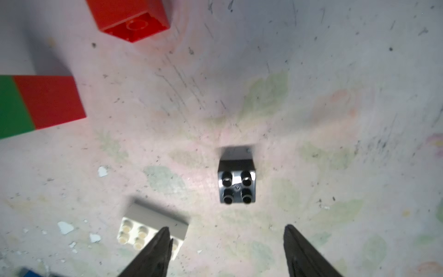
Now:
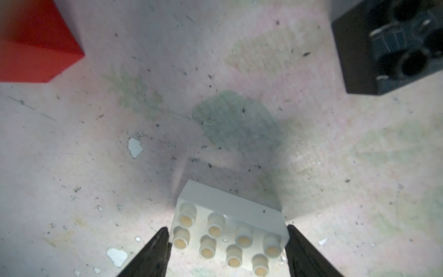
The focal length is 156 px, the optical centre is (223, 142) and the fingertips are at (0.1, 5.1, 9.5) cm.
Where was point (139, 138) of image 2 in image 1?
[106, 168]
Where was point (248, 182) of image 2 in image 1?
[166, 211]
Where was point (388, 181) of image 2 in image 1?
[234, 231]
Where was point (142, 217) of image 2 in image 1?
[94, 209]
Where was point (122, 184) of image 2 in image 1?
[86, 187]
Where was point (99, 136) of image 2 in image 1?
[79, 157]
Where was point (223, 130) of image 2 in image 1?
[159, 183]
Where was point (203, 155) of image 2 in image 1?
[144, 190]
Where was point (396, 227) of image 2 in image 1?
[234, 253]
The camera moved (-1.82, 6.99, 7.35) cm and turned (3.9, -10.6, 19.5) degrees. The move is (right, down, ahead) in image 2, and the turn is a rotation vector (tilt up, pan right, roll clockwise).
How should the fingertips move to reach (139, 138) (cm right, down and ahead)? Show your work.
Same point in image 1: (106, 168)
Lens distortion: small
Without the rotation = (106, 168) rotated by (-3.9, 10.6, -19.5) degrees = (159, 206)
Parallax in y = 206 - 138 = 68 px
Pixels from centre = 206 - 142 = 64 px
Depth = (focal length * move down - pixels from centre * move ahead) / parallax = (156 * 6.99 - 64 * 7.35) / 68 = (1090.44 - 470.4) / 68 = 620.04 / 68 = 9.1 cm
Right of the camera = (x - centre x) * depth / focal length = (139 - 223) * 9.1 / 156 = -4.9 cm
Down from the camera = (y - centre y) * depth / focal length = (138 - 142) * 9.1 / 156 = -0.2 cm
Offset = (right, down, depth) - fingertips = (-4.9, -0.2, 9.1) - (0.1, 5.1, 9.5) = (-5.0, -5.3, -0.4) cm
Between the fingers? no
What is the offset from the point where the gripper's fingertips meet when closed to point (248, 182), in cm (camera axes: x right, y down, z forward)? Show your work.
Same point in image 1: (166, 211)
Lens distortion: small, but non-square pixels can throw off triangulation
Depth by eye: about 9.7 cm
Right of the camera: about 1.5 cm
Down from the camera: about 2.3 cm
Offset = (right, down, depth) - fingertips = (1.5, 2.3, 9.7) - (0.1, 5.1, 9.5) = (1.4, -2.8, 0.2) cm
Between the fingers? no
